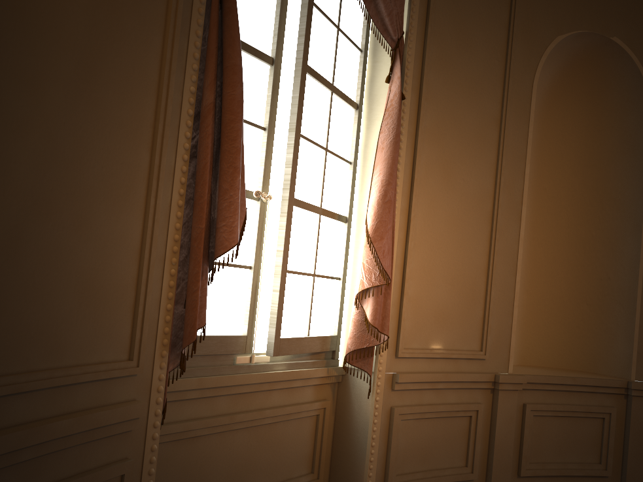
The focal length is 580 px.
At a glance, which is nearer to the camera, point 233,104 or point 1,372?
point 1,372

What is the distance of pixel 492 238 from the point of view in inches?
135

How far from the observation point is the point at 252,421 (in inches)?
103

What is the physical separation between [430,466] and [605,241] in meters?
2.06

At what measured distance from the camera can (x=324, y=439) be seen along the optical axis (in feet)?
9.88

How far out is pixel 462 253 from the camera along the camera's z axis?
3.34 metres

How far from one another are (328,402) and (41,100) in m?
2.09

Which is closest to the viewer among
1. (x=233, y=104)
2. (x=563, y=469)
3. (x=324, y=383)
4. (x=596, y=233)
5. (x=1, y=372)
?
(x=1, y=372)

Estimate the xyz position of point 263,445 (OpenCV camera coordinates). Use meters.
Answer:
(-0.27, 0.96, 2.70)

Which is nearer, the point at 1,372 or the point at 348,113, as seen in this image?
the point at 1,372

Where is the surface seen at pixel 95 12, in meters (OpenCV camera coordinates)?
(-0.61, -0.61, 1.63)

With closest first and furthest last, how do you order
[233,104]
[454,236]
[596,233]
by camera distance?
[233,104], [454,236], [596,233]

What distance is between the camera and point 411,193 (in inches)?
123

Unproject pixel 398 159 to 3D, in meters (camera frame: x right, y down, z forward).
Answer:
(0.41, -0.43, 3.05)

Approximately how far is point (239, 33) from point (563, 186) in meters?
2.96

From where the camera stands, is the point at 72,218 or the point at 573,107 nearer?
the point at 72,218

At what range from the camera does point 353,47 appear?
3.14 m

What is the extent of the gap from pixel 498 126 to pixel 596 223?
3.94ft

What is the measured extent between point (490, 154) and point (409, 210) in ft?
2.43

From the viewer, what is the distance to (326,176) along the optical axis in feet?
9.66

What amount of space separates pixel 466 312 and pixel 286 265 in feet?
4.21

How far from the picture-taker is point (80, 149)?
1593 mm

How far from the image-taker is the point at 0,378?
1364 mm
